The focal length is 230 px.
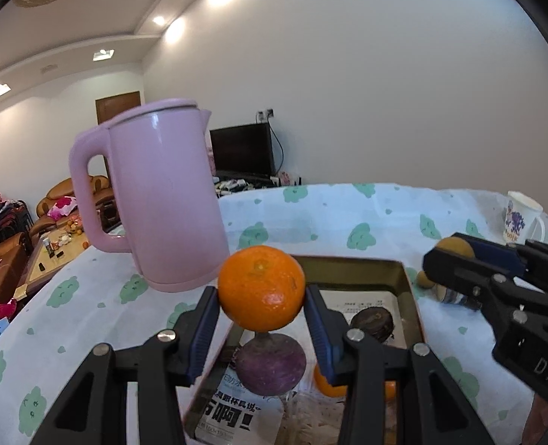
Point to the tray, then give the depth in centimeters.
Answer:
(405, 277), 19.2 centimeters

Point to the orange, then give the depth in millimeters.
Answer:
(261, 288), 100 millimeters

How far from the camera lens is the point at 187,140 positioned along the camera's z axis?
0.231 meters

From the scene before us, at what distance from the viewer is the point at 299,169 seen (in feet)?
5.729

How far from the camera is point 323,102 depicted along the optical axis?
1.402 meters

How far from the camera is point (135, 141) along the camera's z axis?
7.86 inches

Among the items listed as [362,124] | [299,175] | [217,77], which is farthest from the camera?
[217,77]

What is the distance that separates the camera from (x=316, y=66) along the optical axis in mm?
1308

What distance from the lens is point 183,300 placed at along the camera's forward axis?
0.248 metres

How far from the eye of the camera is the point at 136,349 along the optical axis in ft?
0.212

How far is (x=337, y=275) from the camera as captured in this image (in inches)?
9.46

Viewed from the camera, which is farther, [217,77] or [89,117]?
[89,117]

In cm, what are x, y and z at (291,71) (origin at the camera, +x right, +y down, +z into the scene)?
(14.6, -113.0, 144.6)

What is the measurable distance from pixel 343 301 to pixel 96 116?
444.0cm

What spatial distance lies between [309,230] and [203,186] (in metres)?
0.188

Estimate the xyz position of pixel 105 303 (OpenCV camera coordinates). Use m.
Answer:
(-0.225, 0.106, 0.233)

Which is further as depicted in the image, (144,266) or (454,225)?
(454,225)

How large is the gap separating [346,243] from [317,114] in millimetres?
1391

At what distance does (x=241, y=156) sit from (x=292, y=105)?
631 mm
